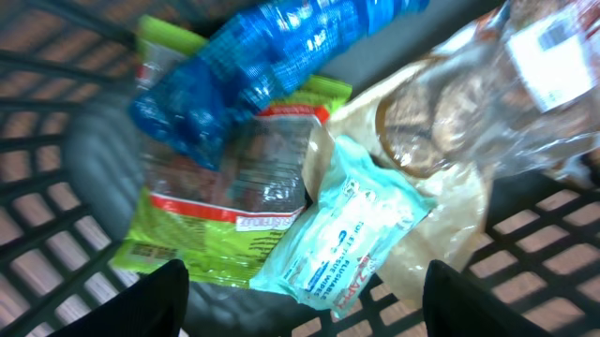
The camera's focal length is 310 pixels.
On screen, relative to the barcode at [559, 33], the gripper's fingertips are lower.
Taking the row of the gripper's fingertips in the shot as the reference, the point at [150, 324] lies below it.
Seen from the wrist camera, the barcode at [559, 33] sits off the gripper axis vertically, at 66 mm up.
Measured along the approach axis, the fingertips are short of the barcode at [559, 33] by 124 mm.
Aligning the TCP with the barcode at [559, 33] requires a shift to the right.
